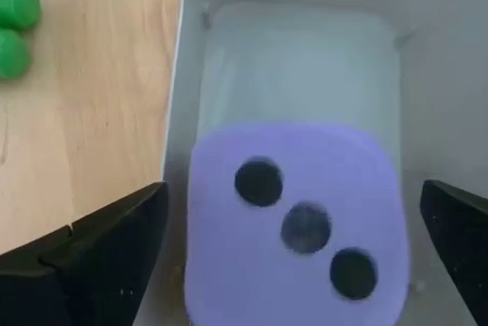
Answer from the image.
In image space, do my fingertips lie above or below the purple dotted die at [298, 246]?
above

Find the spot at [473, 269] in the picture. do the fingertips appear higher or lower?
higher

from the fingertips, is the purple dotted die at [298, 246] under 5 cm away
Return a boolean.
true

